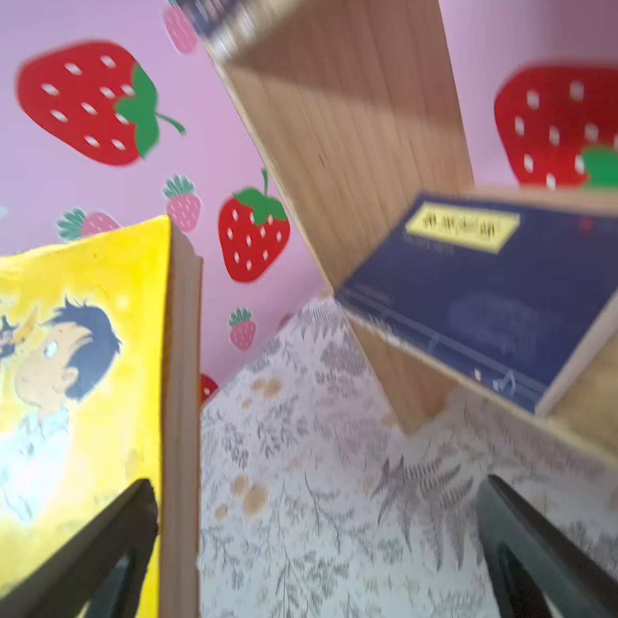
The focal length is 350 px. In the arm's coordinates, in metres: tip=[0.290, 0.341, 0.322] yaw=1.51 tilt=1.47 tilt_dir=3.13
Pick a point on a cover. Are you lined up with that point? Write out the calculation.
Cover: pixel (488, 281)
Going straight down, the gripper lands: below the picture
Gap right in the picture ≈ 0.099 m
Gap up in the picture ≈ 0.153 m
Picture right, in the arm's axes = (cos(yaw), sin(yaw)) = (cos(1.51), sin(1.51)) = (0.061, 0.998)
Picture up, in the arm's axes = (-sin(yaw), cos(yaw)) = (-0.998, 0.061)
Move = gap right · picture right + gap up · picture up = 0.099 · (0.061, 0.998) + 0.153 · (-0.998, 0.061) = (-0.147, 0.108) m
New position = tip + move = (0.290, 0.341) + (-0.147, 0.108) = (0.143, 0.449) m
Length of the move = √((-0.147)² + 0.108²) = 0.182 m
Lined up (within 0.02 m)? 0.182 ≥ 0.02, so no
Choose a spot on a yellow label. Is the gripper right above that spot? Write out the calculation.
Yellow label: pixel (475, 228)
Going straight down, the gripper lands: below the picture
Gap right in the picture ≈ 0.113 m
Gap up in the picture ≈ 0.207 m
Picture right, in the arm's axes = (cos(yaw), sin(yaw)) = (cos(1.51), sin(1.51)) = (0.061, 0.998)
Picture up, in the arm's axes = (-sin(yaw), cos(yaw)) = (-0.998, 0.061)
Move = gap right · picture right + gap up · picture up = 0.113 · (0.061, 0.998) + 0.207 · (-0.998, 0.061) = (-0.200, 0.125) m
New position = tip + move = (0.290, 0.341) + (-0.200, 0.125) = (0.090, 0.466) m
Length of the move = √((-0.200)² + 0.125²) = 0.236 m
Lined up (within 0.02 m)? 0.236 ≥ 0.02, so no
